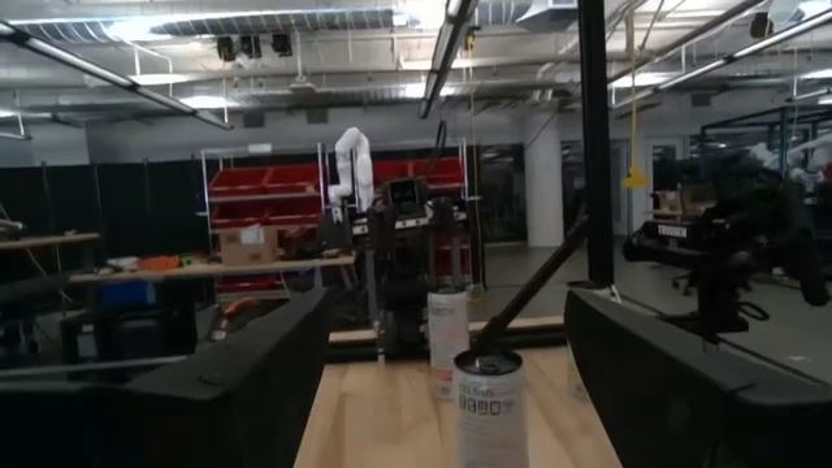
[request] Check whether the slim white can at 489,381 sits less than 400 millimetres away from the jaw tips.
[reply] Yes
